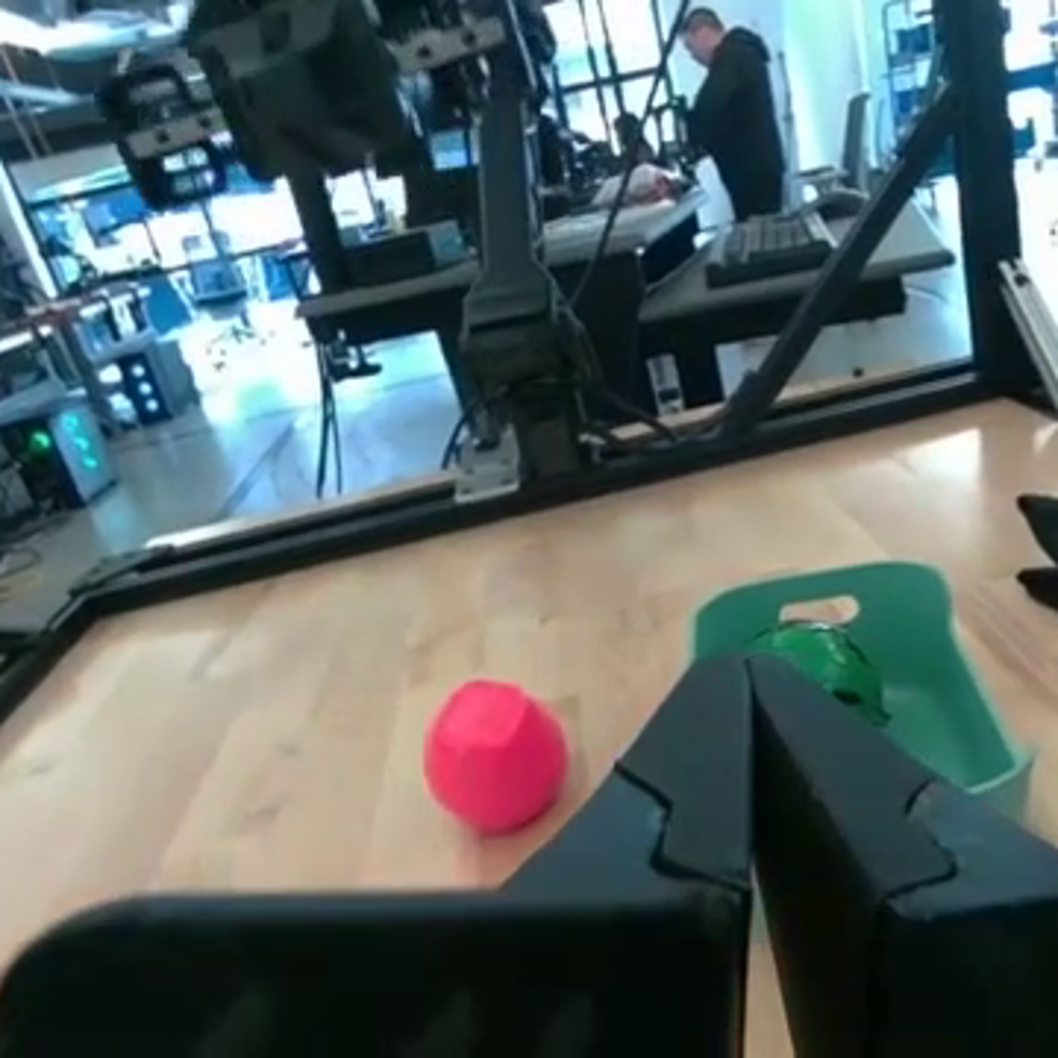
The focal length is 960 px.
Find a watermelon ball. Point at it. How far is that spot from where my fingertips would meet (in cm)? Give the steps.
Where the fingertips would meet: at (754, 704), depth ≈ 11.0 cm
Watermelon ball: at (498, 745), depth ≈ 36.3 cm
Forward = object depth − fingertip depth = 36.3 − 11.0 = 25.3 cm
Right of the fingertips ≈ -7.4 cm
Down from the fingertips ≈ 6.0 cm
Straight-line distance = √(forward² + right² + down²) = √(25.3² + (-7.4)² + 6.0²) = 27.0 cm
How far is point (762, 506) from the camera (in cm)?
65.3
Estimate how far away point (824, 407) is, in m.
0.795
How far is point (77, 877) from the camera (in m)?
0.411
